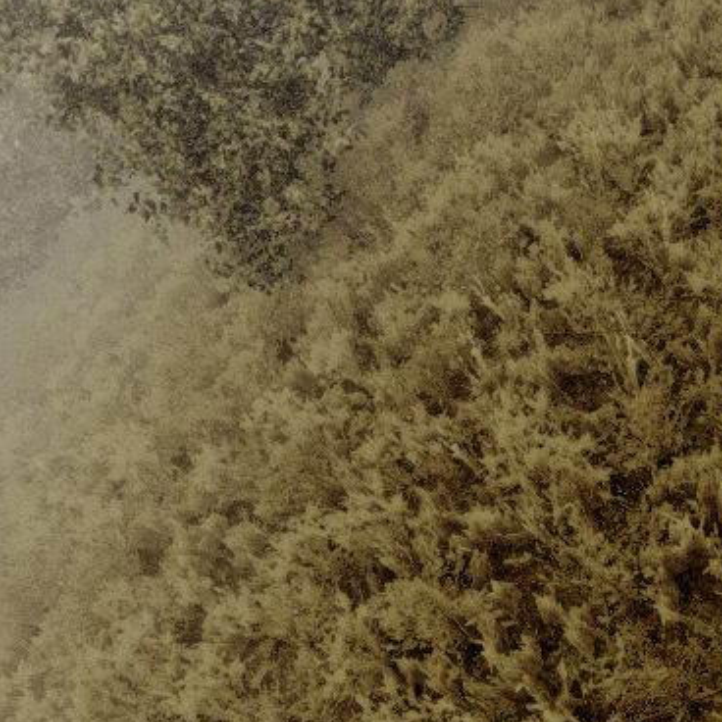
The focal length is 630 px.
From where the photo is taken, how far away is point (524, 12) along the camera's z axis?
824 cm

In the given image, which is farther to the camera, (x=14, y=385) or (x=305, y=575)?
(x=14, y=385)

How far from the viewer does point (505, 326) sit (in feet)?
16.9

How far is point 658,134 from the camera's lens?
5.56 metres

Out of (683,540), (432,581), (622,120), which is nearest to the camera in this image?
(683,540)

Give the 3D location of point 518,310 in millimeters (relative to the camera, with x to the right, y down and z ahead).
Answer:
(1244, -355, 5105)

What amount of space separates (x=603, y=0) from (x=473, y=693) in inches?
289

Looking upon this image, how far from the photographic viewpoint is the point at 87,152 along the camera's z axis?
14053mm

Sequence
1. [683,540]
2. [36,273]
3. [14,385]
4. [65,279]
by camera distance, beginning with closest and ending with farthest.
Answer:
[683,540]
[14,385]
[65,279]
[36,273]

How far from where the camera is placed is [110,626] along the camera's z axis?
5.59 meters

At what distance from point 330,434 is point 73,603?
3.01 m

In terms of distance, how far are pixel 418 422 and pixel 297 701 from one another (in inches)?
82.0

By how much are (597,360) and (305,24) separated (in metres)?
5.03

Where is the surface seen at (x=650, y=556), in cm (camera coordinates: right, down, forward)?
(140, 96, 297)

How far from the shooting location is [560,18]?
7.01 m

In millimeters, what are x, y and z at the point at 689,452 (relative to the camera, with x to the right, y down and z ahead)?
(1892, 549, 3631)

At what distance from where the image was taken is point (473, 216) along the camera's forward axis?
5.43m

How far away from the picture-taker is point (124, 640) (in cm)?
462

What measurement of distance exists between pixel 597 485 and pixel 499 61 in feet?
17.3

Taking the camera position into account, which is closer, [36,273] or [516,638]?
[516,638]

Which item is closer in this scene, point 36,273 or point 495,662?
point 495,662

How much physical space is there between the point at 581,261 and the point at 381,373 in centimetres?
181

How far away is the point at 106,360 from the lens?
9.54 meters
